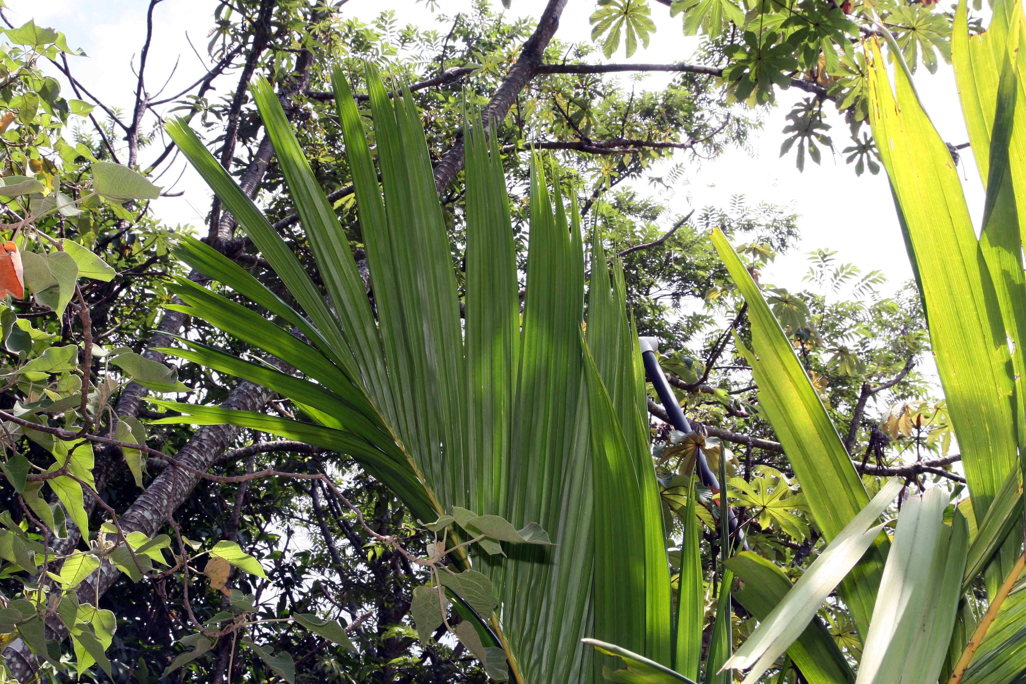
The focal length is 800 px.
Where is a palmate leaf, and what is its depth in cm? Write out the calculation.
Location: (771, 502)
Opposite edges: (730, 478), (808, 531)
Apparent span = √((808 − 730)² + (531 − 478)²) = 94 px
True span ≈ 30.2 cm
Depth = focal length × true span ÷ apparent span = 800 × 30.2 ÷ 94 = 257.0 cm
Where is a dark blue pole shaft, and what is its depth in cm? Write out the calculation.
Location: (686, 430)
Opposite edges: (643, 352), (746, 547)
Apparent span = √((746 − 643)² + (547 − 352)²) = 221 px
True span ≈ 64.1 cm
Depth = focal length × true span ÷ apparent span = 800 × 64.1 ÷ 221 = 232.0 cm
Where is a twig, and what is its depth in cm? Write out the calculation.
Location: (660, 239)
Opposite edges: (620, 255), (694, 213)
Apparent span = √((694 − 620)² + (255 − 213)²) = 85 px
True span ≈ 44.1 cm
Depth = focal length × true span ÷ apparent span = 800 × 44.1 ÷ 85 = 415.1 cm
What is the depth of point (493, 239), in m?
1.74
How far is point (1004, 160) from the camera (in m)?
1.19
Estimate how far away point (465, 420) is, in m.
1.68
